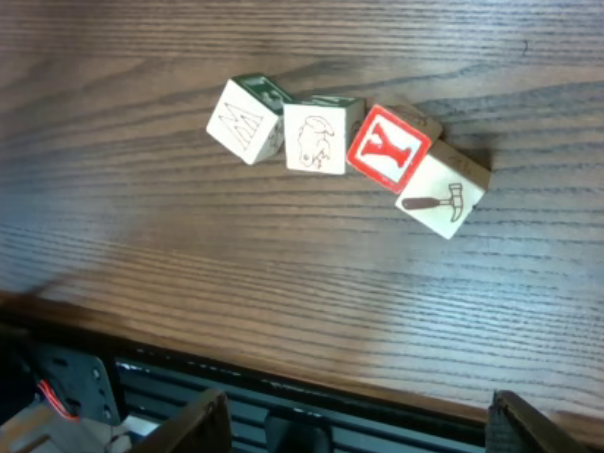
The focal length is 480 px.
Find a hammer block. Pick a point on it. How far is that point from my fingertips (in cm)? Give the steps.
Where the fingertips would meet: at (355, 416), depth: about 9.5 cm
Hammer block: at (450, 182), depth: about 20.5 cm
Ahead = object depth - fingertip depth = 20.5 - 9.5 = 11.0 cm
Right of the fingertips: about 4.1 cm
Down from the fingertips: about -6.0 cm
Distance = sqrt(ahead^2 + right^2 + down^2) = sqrt(11.0^2 + 4.1^2 + (-6.0)^2) = 13.2 cm
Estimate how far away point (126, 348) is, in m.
0.362
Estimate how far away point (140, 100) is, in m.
0.276
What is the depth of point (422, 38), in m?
0.213
